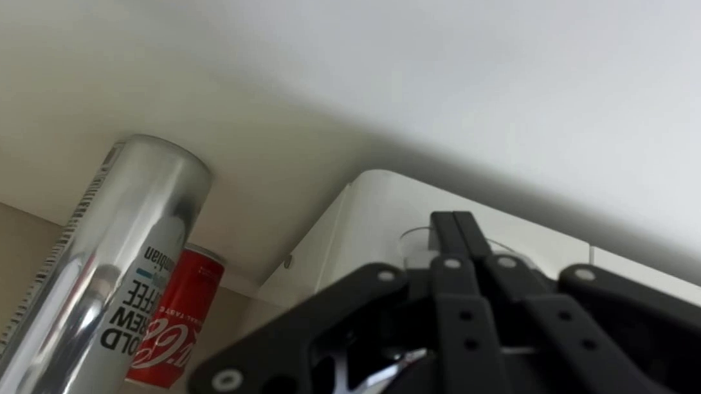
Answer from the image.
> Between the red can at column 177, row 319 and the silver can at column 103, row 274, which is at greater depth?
the red can
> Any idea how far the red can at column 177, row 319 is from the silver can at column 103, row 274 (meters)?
0.190 meters
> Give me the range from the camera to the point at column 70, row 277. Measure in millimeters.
221 millimeters
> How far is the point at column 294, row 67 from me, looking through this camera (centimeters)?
16.9 centimeters
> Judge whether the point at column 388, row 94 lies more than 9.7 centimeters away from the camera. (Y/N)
Y
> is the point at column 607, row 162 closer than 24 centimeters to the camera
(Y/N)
Y
